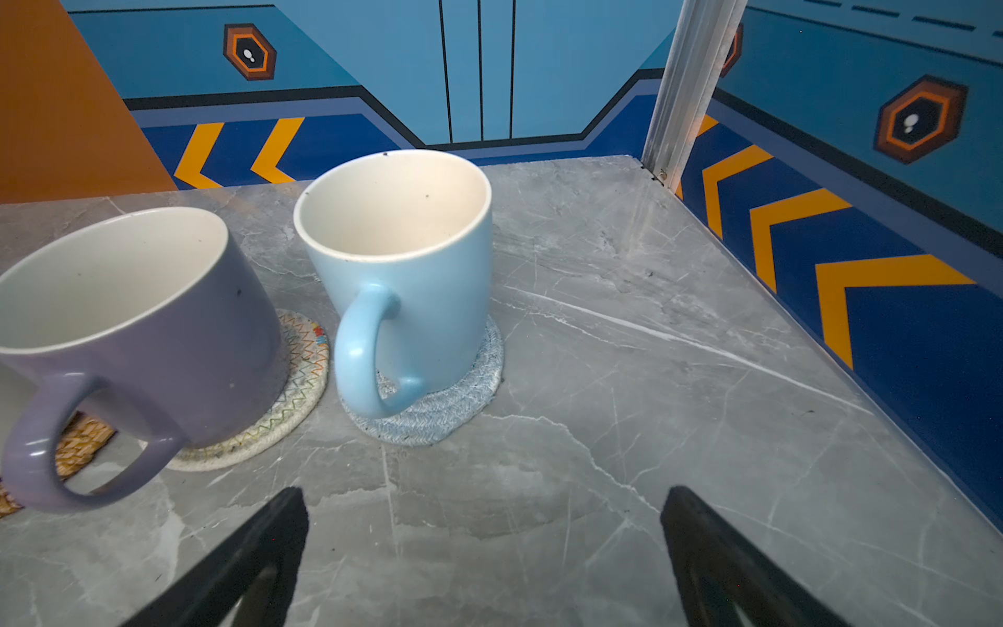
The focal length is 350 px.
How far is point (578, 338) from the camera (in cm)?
24.1
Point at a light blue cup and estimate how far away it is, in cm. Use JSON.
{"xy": [392, 220], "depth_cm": 19.2}
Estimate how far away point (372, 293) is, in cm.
12.6
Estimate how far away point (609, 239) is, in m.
0.32
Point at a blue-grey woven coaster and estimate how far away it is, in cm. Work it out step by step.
Position in the image: (436, 414)
Endpoints: (367, 433), (503, 356)
Size in pixels = sqrt((503 - 367)**2 + (433 - 356)**2) = 156 px
Real size ~ 8.9 cm
Distance from the camera = focal length * real size / size in pixels = 350 * 8.9 / 156 = 20.0 cm
